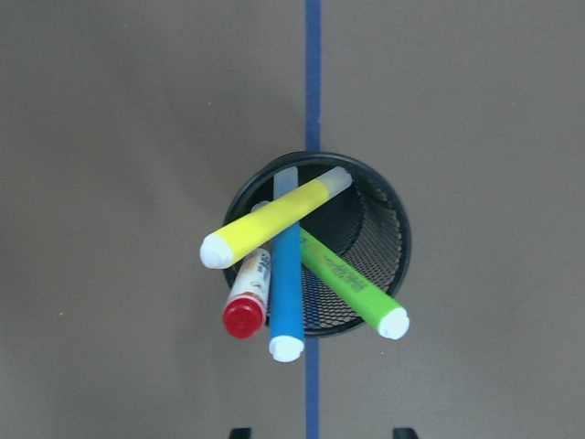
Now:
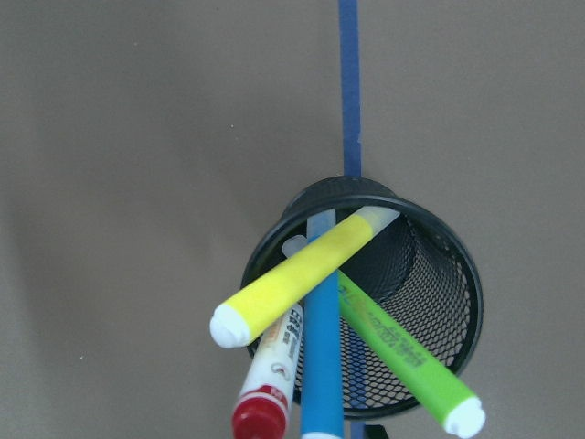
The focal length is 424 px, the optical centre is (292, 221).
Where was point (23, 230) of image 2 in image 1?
[10, 191]
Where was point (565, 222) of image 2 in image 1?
[483, 195]
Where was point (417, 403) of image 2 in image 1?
[359, 321]
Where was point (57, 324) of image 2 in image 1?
[40, 279]
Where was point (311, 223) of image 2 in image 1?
[277, 187]
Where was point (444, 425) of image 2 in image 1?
[378, 329]
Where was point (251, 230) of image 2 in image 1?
[224, 196]
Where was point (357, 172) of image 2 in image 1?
[317, 148]
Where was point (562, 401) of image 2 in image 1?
[480, 346]
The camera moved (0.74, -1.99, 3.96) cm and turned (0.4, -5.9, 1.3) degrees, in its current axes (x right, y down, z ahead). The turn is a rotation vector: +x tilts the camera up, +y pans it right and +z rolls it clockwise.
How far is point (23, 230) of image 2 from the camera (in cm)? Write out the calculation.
In image 1: (10, 191)
Lens distortion: small
Without the rotation = (10, 191) rotated by (-0.4, 5.9, -1.3) degrees = (69, 201)
Shift in x = 69 - 23 = 46 px
Pixels from centre = 69 - 292 = -223 px
Depth = (focal length · move right - pixels from centre · move ahead) / shift = (424 · 0.74 - (-223) · 3.96) / 46 = (313.76 - (-883.08)) / 46 = 1196.84 / 46 = 26.0 cm
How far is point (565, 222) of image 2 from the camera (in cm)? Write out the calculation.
In image 1: (483, 195)
Lens distortion: small
Without the rotation = (483, 195) rotated by (-0.4, 5.9, -1.3) degrees = (538, 192)
Shift in y = 192 - 222 = -30 px
Pixels from centre = 192 - 221 = -29 px
Depth = (focal length · move down - pixels from centre · move ahead) / shift = (424 · (-1.99) - (-29) · 3.96) / (-30) = (-843.76 - (-114.84)) / (-30) = -728.92 / (-30) = 24.3 cm
